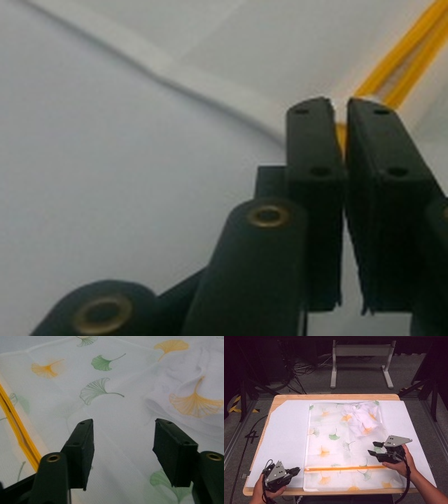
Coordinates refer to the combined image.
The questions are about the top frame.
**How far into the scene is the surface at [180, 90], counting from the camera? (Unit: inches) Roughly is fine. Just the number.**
7

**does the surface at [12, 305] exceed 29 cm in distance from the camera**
Nope

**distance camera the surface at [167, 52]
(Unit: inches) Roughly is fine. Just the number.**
7

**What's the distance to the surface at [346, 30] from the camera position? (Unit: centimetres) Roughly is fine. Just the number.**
18

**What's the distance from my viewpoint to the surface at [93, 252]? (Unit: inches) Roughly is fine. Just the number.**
6

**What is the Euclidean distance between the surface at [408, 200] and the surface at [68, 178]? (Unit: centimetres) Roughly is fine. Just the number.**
13

